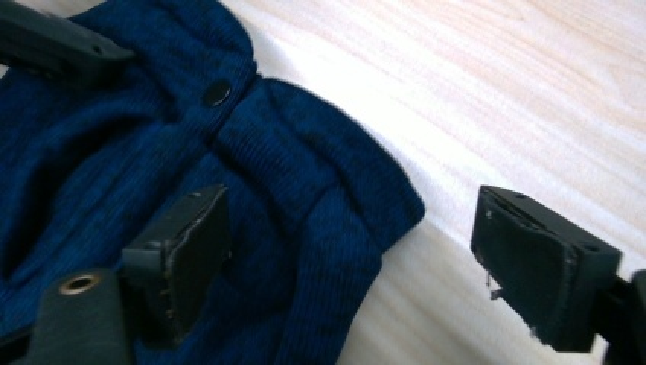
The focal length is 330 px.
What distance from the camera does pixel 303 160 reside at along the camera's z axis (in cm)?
9.9

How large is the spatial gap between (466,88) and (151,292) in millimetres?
138

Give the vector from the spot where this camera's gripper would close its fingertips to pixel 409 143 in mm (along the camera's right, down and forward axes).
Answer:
(27, -23, 26)

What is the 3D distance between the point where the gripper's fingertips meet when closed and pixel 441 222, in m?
0.041

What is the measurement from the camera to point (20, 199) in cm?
10.3

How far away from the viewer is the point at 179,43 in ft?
0.403

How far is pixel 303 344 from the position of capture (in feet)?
0.291

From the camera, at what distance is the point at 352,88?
5.86 inches

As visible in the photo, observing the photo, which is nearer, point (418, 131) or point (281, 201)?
point (281, 201)

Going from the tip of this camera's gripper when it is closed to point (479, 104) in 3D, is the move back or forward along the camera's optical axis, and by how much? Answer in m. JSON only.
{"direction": "forward", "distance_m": 0.027}

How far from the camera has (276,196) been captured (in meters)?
0.098

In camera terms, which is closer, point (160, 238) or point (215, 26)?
point (160, 238)

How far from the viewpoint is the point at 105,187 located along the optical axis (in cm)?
10.2

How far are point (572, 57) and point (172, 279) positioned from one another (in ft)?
0.560

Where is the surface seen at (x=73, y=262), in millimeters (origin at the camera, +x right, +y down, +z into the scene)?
(-73, 23, 96)

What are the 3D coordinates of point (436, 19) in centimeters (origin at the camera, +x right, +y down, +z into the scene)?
(5.3, -7.6, 15.3)

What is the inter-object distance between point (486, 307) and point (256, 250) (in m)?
0.084

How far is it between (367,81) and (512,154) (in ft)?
0.221

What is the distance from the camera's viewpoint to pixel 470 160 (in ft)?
0.435

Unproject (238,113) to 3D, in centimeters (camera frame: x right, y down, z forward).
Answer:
(-2.8, -2.3, 10.9)

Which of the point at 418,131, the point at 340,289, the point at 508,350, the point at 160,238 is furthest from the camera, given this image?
the point at 418,131

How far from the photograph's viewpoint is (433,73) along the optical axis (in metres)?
0.146

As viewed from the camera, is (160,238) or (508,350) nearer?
(160,238)

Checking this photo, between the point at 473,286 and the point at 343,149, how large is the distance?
71 millimetres

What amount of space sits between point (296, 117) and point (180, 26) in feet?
0.211

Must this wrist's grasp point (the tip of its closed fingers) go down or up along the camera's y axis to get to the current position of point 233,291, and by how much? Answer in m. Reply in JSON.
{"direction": "down", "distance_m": 0.024}

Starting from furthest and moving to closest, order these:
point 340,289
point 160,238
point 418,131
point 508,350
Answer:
1. point 418,131
2. point 508,350
3. point 340,289
4. point 160,238
